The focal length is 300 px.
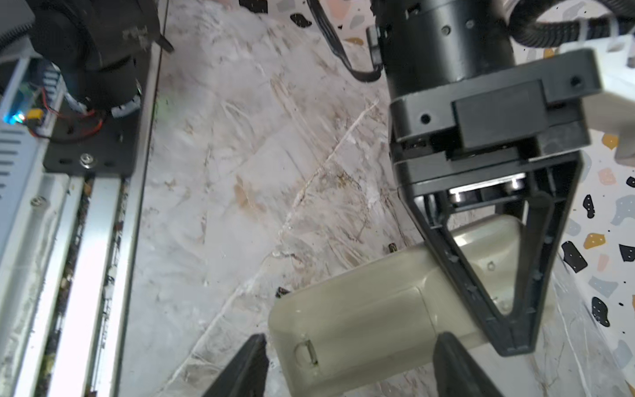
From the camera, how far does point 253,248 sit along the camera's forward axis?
0.354m

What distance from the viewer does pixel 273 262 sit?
0.355 meters

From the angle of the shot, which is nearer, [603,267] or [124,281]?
[124,281]

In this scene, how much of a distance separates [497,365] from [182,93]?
55.0 centimetres

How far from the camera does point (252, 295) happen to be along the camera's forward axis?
0.333 meters

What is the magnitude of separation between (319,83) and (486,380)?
0.515 meters

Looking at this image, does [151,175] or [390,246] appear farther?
[390,246]

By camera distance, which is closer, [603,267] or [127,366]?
[127,366]

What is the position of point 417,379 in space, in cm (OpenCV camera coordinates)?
(11.9, 19.7, 34.9)

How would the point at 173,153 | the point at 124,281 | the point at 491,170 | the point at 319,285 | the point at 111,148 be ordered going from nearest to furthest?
the point at 491,170, the point at 319,285, the point at 124,281, the point at 111,148, the point at 173,153

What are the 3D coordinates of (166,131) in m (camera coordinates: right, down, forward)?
(-0.182, -0.079, 0.385)

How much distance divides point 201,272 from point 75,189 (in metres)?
0.143

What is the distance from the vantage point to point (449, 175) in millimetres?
106

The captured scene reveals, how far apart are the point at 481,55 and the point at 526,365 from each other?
0.475 m

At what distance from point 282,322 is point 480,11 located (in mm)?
153

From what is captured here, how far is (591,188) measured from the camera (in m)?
0.531

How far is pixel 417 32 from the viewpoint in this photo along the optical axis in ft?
0.361

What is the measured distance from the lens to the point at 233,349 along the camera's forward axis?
0.305 m

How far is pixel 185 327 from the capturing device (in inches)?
11.87

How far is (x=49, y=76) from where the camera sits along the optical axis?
0.359m

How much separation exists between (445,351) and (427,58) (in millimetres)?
97

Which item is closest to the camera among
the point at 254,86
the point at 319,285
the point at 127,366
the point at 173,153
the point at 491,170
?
the point at 491,170

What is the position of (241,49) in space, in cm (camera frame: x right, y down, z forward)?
(-12.3, -23.3, 49.7)
